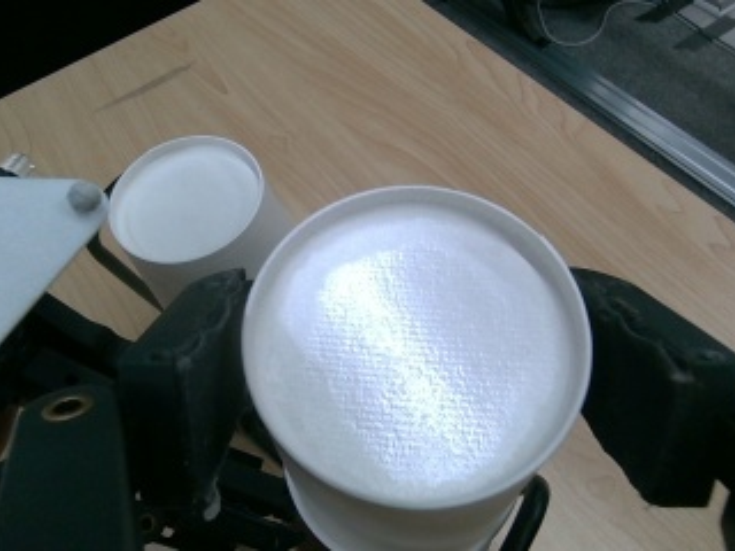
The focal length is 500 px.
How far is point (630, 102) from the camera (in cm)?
125.4
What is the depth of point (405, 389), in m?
0.077
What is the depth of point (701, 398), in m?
0.067
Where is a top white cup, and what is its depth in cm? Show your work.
Position in the image: (419, 345)
Endpoints: (244, 368), (589, 368)
Span in the image = 589 - 244 = 345 px
True span ≈ 5.2 cm
Depth = focal length × true span / span in the image = 500 × 5.2 / 345 = 7.5 cm
